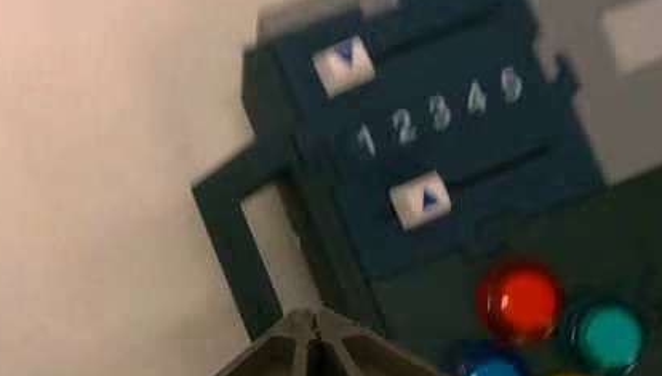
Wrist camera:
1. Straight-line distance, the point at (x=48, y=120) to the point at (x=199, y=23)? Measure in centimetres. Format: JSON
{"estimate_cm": 9}
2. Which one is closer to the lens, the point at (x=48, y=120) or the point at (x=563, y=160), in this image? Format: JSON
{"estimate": "point at (x=563, y=160)"}
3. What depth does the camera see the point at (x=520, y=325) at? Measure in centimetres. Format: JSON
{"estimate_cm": 25}
